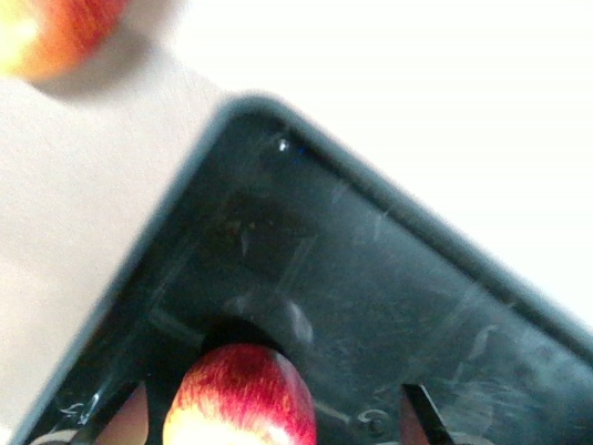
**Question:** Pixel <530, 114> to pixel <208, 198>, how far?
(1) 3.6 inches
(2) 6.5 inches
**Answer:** 2

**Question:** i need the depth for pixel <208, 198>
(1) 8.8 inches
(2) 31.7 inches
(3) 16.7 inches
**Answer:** 1

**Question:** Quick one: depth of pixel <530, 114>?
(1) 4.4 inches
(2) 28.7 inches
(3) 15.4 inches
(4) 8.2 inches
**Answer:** 4

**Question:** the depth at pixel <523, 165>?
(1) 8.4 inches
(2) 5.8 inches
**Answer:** 1

